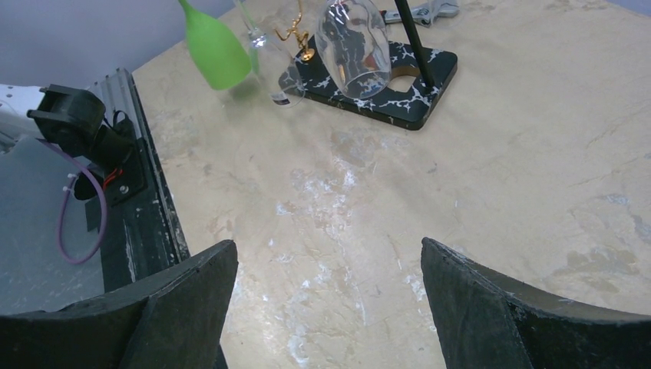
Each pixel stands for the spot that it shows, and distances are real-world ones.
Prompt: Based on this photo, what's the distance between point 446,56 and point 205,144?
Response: around 0.409 metres

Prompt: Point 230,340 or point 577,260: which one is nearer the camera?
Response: point 577,260

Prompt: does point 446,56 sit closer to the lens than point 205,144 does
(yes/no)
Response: yes

